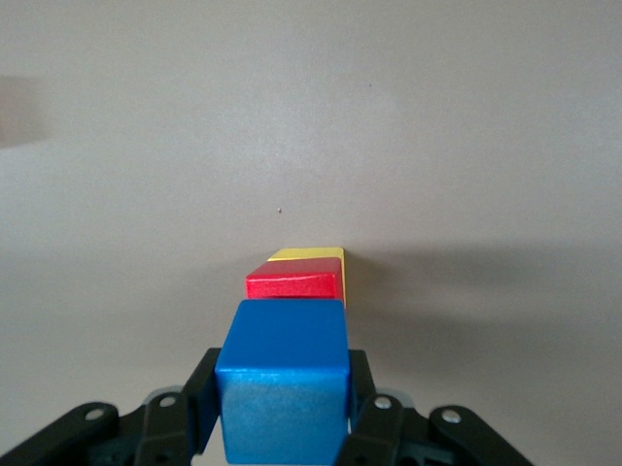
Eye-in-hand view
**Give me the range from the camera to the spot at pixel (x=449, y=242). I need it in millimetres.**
283

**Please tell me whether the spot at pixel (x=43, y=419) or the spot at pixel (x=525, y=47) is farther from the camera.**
spot at pixel (x=43, y=419)

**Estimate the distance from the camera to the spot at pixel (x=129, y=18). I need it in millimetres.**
290

